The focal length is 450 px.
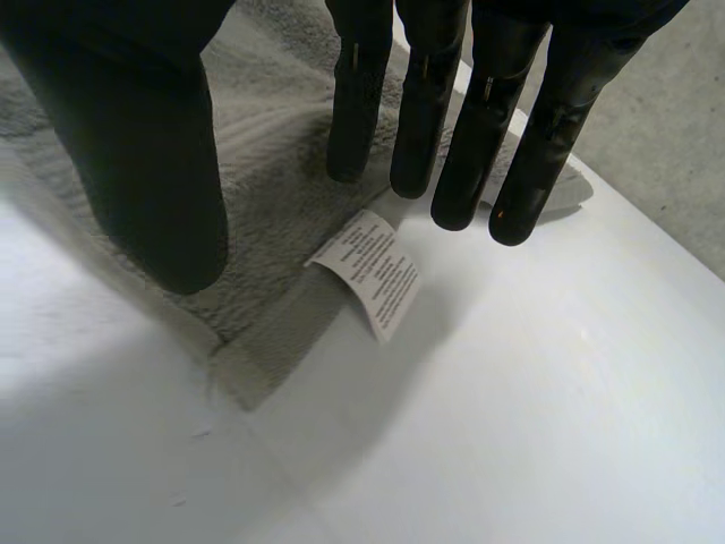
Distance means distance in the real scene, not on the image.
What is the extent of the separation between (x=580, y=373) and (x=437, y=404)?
96mm

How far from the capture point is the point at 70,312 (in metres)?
0.12

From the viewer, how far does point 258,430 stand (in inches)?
4.80

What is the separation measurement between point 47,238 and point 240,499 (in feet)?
0.29

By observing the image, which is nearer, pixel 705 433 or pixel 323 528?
pixel 323 528

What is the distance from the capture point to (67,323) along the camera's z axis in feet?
0.38

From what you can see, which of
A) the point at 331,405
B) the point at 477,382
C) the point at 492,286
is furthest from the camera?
the point at 492,286

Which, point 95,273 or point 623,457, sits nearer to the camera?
point 95,273

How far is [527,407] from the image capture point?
0.592 feet

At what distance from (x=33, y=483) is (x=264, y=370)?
5.9 cm

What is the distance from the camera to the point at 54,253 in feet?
0.41

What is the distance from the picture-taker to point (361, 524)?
11.9 cm

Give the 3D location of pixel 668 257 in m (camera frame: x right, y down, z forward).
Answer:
(0.314, -0.011, 0.447)

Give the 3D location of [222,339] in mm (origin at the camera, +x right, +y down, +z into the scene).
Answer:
(-40, 21, 132)

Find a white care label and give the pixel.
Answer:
(373, 273)

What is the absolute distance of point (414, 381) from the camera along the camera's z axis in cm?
16.0

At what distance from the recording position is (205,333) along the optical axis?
0.428 feet
